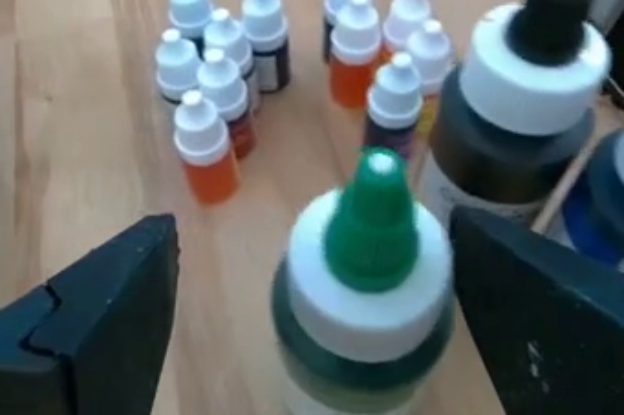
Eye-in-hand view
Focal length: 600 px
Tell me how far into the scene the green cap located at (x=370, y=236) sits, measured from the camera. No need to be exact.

8 centimeters

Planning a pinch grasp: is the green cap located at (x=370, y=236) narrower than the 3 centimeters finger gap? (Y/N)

Y

